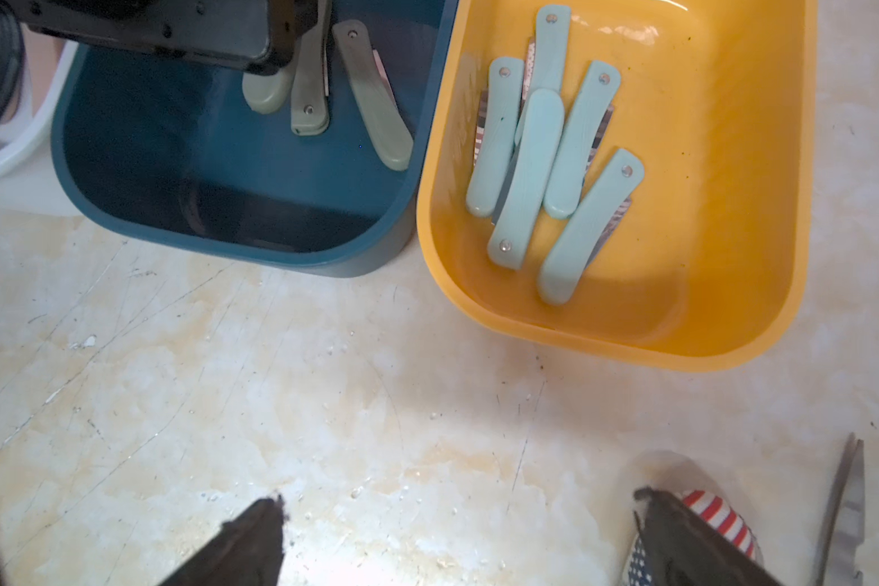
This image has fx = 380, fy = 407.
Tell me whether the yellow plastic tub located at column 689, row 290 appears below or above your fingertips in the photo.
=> above
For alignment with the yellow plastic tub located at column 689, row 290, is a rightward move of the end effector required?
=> yes
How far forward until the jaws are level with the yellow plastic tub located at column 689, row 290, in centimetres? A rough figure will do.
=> approximately 14cm
